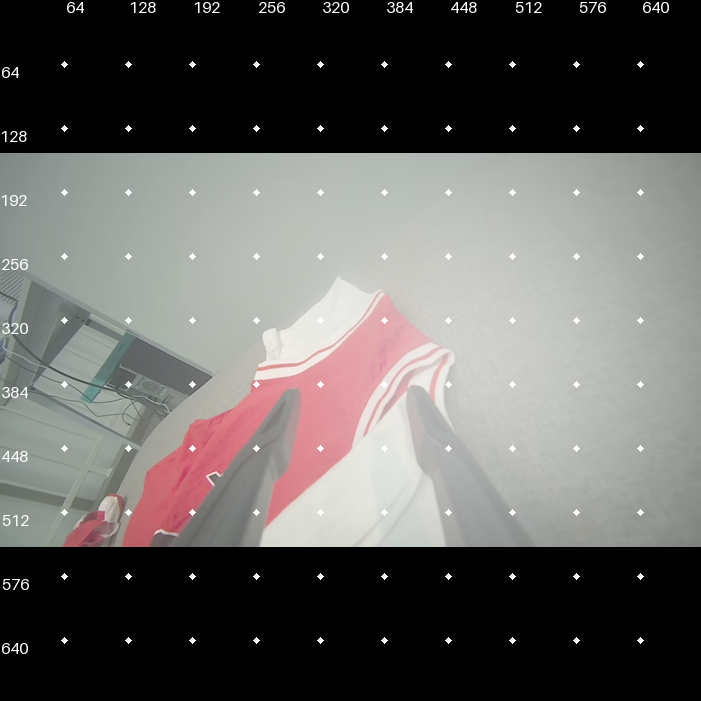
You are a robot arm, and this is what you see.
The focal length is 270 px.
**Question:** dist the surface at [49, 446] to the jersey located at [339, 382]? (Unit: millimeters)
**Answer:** 2352 mm.

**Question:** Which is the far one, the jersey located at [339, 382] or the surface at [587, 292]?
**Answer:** The jersey located at [339, 382].

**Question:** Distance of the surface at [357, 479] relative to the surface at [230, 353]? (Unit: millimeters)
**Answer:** 860 mm.

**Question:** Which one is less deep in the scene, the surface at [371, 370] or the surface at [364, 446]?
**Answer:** The surface at [364, 446].

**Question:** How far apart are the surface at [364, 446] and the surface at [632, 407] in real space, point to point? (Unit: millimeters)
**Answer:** 103 mm.

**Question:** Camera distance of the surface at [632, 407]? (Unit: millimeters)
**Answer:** 92 mm.

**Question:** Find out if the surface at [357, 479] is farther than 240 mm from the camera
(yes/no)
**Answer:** No.

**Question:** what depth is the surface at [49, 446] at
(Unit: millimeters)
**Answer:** 1577 mm.

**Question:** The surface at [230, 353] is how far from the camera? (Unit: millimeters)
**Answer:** 878 mm.

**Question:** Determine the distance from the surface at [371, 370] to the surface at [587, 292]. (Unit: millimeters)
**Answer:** 114 mm.

